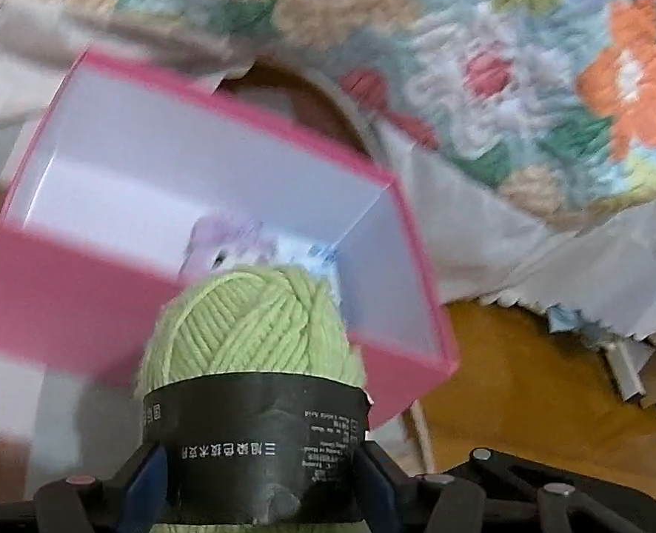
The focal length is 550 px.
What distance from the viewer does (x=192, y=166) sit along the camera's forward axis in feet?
1.452

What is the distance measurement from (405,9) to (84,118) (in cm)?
26.1

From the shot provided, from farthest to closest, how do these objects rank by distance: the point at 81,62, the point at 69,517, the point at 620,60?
1. the point at 620,60
2. the point at 81,62
3. the point at 69,517

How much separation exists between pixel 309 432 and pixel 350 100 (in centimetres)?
38.9

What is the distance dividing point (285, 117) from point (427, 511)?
1.531ft

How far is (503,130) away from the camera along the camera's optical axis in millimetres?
459

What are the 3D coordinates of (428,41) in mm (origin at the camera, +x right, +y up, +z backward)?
(84, 180, -412)

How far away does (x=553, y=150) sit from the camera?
0.461 metres

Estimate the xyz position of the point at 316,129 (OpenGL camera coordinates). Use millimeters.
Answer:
(-9, 128, -508)

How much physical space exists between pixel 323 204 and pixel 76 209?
0.693 feet

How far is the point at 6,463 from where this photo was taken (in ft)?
0.798

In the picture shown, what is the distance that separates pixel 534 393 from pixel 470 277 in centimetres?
19.5

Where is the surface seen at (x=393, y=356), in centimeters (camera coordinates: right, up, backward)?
(3.9, -5.2, -32.1)

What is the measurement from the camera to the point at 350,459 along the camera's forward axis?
0.454 feet

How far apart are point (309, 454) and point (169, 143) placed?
34.7cm

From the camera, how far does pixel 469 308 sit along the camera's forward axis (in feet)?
2.204

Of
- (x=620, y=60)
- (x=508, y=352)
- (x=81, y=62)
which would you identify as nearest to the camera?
(x=81, y=62)

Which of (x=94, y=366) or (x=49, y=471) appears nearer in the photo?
(x=49, y=471)

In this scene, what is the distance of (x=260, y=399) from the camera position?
5.33 inches

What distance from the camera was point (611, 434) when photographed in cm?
72.0

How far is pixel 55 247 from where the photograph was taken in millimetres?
231

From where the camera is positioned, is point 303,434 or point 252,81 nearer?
point 303,434

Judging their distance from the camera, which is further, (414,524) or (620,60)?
(620,60)
